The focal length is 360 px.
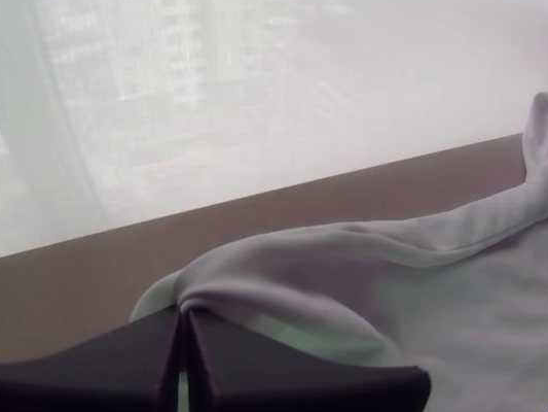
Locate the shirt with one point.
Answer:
[351, 247]

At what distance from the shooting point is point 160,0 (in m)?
0.317

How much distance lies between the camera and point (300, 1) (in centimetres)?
38.5

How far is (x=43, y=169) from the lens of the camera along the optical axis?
0.356 m

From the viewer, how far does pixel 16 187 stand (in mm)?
349

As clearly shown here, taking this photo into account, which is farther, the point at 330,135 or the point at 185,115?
the point at 330,135

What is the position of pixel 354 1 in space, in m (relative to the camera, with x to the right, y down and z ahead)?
(0.123, -0.268, 0.412)

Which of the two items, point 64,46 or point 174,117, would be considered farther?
point 174,117

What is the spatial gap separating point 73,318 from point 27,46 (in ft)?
0.938

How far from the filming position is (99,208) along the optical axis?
420 mm

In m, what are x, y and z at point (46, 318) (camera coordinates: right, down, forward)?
(-0.131, 0.067, 0.170)

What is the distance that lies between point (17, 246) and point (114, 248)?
0.298 metres

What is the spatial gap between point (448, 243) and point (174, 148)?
330 mm

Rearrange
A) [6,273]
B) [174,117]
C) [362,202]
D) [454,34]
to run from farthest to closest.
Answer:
[454,34] → [174,117] → [362,202] → [6,273]

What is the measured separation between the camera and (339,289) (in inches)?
7.54

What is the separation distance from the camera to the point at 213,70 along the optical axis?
1.280 feet

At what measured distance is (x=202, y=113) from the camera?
415mm

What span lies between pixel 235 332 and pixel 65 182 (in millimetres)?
392
